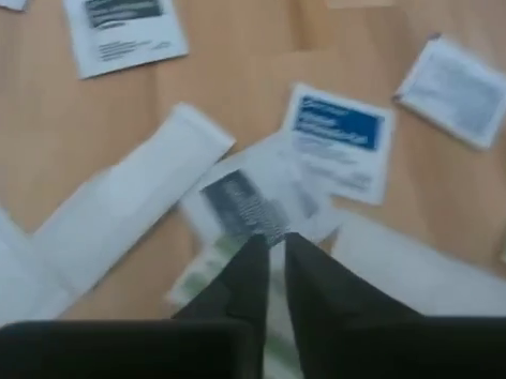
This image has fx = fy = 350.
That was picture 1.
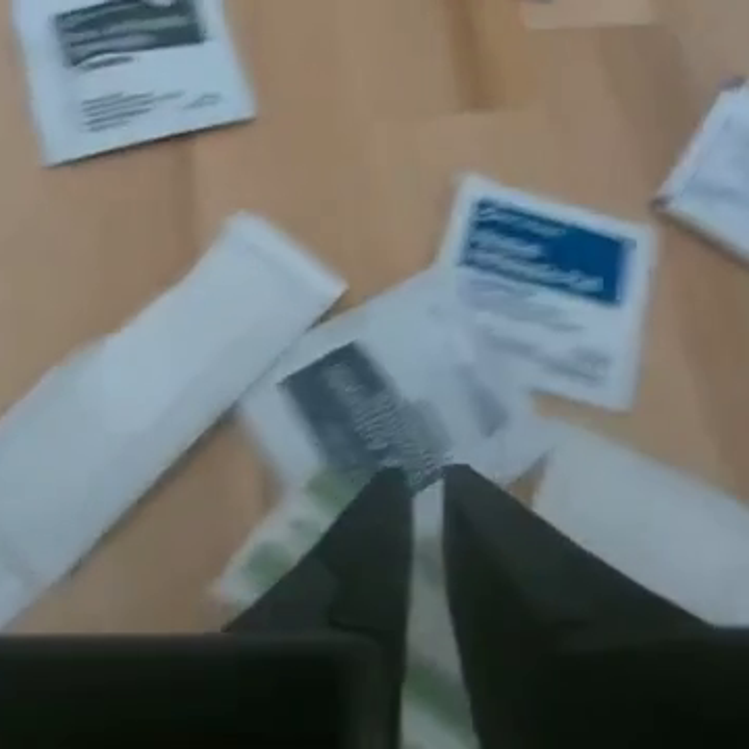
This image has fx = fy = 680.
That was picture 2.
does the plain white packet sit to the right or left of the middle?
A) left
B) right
A)
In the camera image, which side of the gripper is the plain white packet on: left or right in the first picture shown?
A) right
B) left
B)
